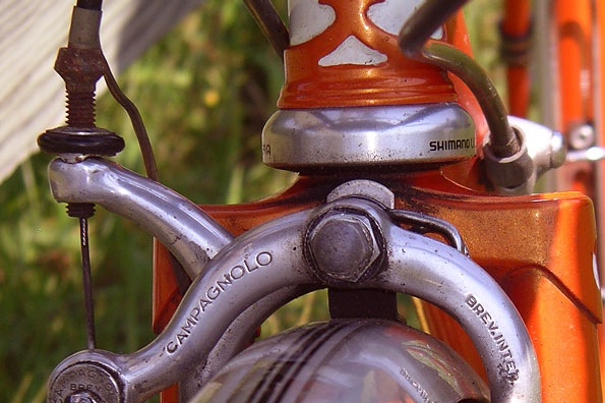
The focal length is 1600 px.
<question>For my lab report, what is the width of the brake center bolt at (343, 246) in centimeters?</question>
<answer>approximately 1.3 cm</answer>
